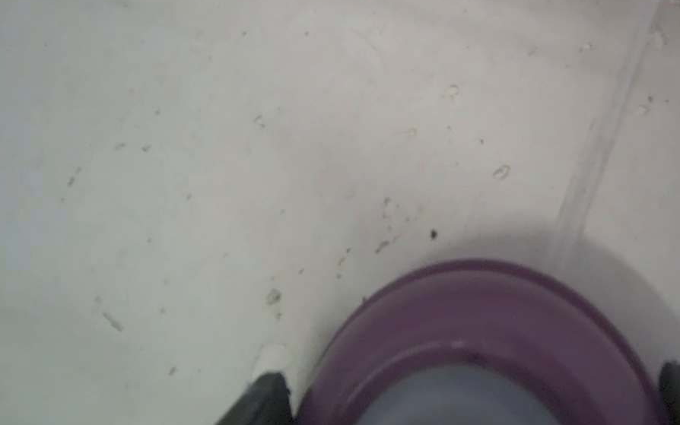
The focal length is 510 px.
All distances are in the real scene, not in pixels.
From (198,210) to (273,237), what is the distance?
1.9 centimetres

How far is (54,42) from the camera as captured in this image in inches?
5.88

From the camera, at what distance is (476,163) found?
0.361 ft

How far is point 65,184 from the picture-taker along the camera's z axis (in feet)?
0.465

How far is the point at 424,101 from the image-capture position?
115mm

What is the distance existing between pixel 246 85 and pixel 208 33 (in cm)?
1.8

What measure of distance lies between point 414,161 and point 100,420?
0.081 m

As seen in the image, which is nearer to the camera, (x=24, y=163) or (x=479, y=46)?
(x=479, y=46)

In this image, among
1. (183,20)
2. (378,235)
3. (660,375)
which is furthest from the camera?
(183,20)

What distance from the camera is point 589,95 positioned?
0.339 feet

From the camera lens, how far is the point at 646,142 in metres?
0.098

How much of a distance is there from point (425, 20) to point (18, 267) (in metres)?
0.107

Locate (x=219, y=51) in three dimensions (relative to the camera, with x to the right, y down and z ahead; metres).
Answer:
(-0.029, -0.038, 0.134)

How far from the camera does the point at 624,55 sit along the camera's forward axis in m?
0.101

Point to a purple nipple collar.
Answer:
(485, 333)

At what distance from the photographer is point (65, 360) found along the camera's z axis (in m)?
0.136

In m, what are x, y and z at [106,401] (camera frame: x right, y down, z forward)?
(-0.045, 0.034, 0.131)

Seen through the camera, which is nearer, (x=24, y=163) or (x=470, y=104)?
(x=470, y=104)
